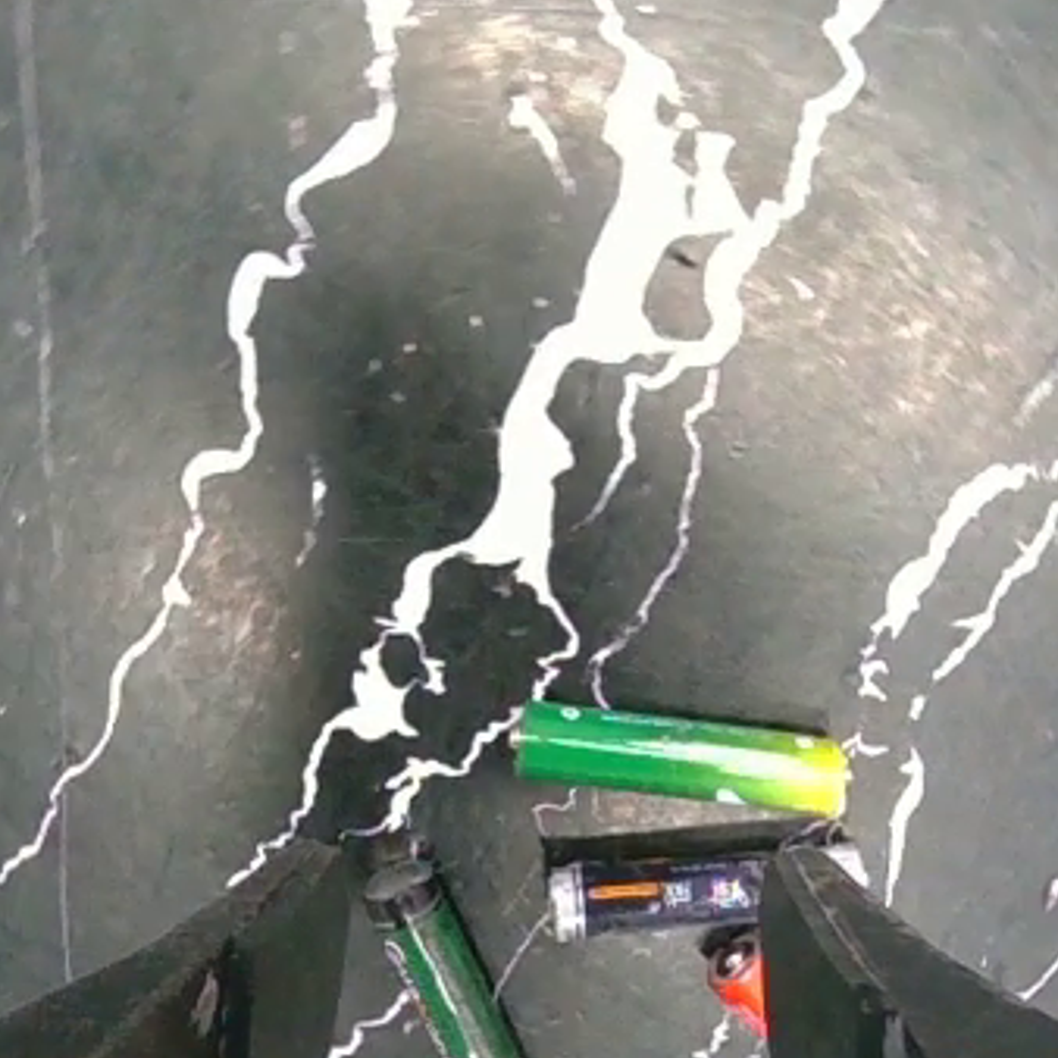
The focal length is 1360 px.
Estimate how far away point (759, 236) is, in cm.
16.3
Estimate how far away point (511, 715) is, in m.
0.180
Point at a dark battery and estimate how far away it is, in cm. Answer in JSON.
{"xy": [608, 893], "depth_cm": 18.0}
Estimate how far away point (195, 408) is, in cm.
16.4
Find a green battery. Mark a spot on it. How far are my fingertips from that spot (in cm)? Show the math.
Where the fingertips would meet: at (544, 873), depth ≈ 14.9 cm
Green battery: at (580, 746), depth ≈ 17.3 cm
Ahead = object depth - fingertip depth = 17.3 - 14.9 = 2.4 cm
Right of the fingertips ≈ 0.3 cm
Down from the fingertips ≈ -1.3 cm
Total distance = √(ahead² + right² + down²) = √(2.4² + 0.3² + (-1.3)²) = 2.7 cm
